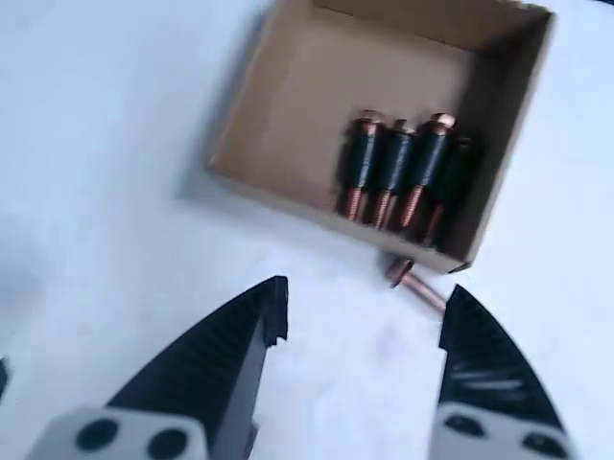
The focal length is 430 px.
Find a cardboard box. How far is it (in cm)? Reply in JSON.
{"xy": [410, 59], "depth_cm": 29.4}
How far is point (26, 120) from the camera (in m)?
0.309
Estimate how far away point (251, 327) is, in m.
0.112
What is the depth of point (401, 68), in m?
0.293
